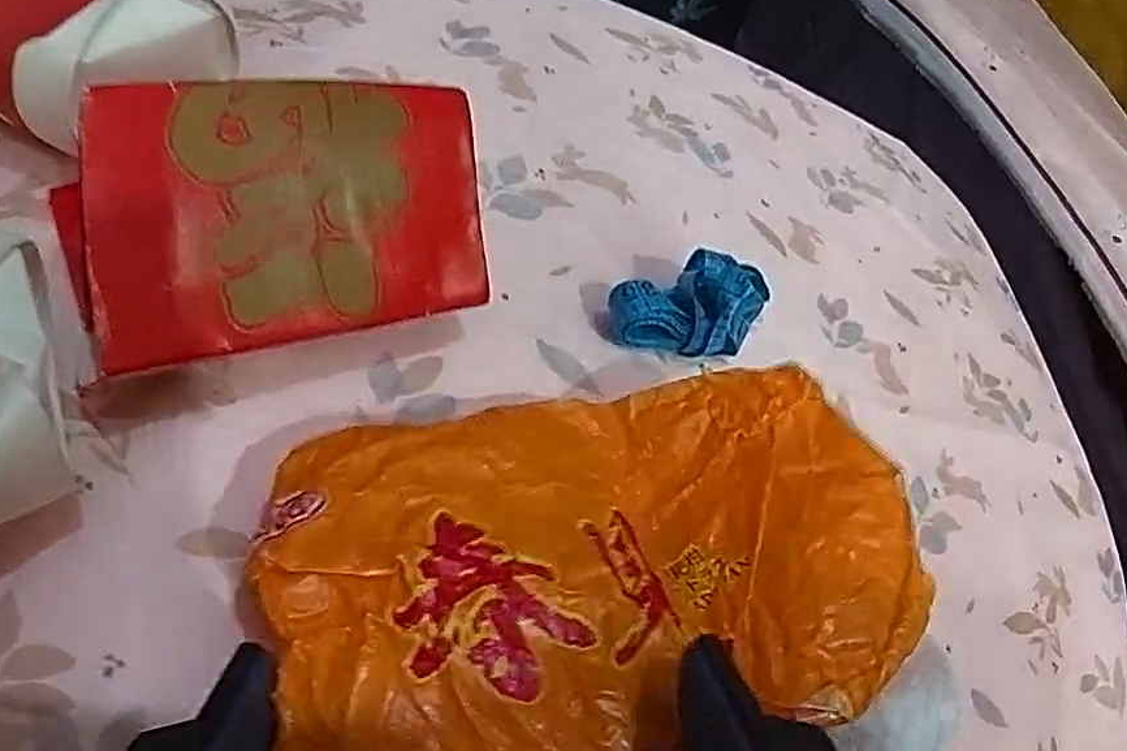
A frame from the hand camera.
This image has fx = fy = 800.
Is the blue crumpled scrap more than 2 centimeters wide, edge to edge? Yes.
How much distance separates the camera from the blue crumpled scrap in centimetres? 21.1
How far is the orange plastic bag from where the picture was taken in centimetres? 12.6
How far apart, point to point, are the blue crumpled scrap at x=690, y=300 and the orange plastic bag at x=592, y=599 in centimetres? 11.3
